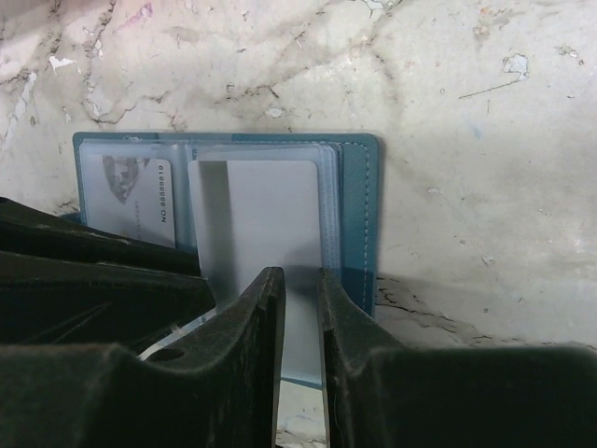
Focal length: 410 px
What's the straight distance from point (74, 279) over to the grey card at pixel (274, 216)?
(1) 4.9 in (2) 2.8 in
(2) 2.8 in
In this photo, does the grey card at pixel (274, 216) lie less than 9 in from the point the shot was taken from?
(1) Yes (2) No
(1) Yes
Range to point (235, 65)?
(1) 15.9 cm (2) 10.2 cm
(1) 15.9 cm
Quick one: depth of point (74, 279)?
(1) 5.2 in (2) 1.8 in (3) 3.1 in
(1) 5.2 in
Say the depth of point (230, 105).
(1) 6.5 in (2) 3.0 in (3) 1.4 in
(1) 6.5 in
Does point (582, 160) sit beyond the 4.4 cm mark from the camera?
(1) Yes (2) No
(1) Yes
